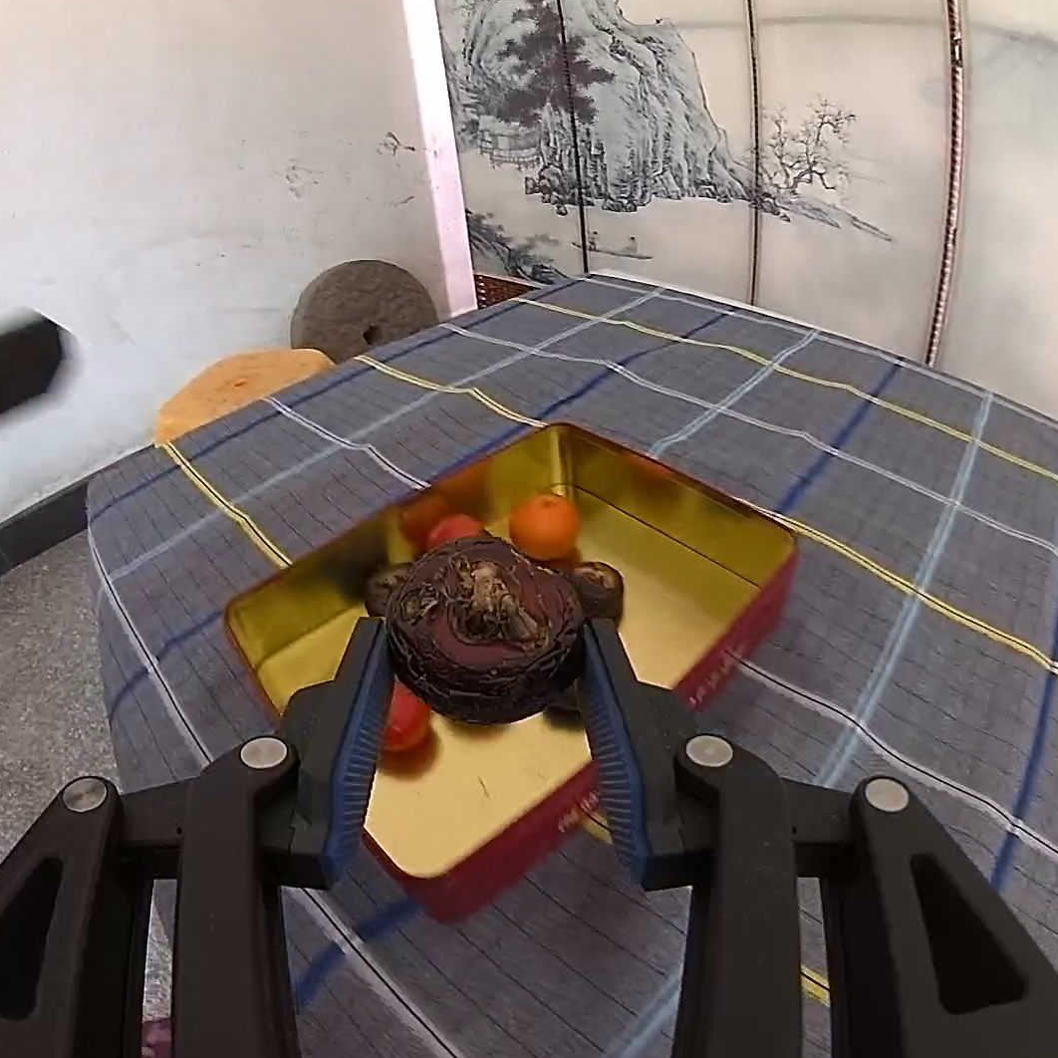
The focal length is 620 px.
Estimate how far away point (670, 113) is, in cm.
111.2
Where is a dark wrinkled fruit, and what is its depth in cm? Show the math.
Location: (484, 629)
Opposite edges: (400, 586), (569, 684)
Apparent span = √((569 - 400)² + (684 - 586)²) = 195 px
Real span ≈ 3.8 cm
Distance from the camera = focal length · real span / apparent span = 620 · 3.8 / 195 = 12.1 cm
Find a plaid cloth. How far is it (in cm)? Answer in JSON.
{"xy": [916, 664], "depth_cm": 24.9}
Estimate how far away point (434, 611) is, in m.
0.11
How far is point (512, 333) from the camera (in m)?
0.64
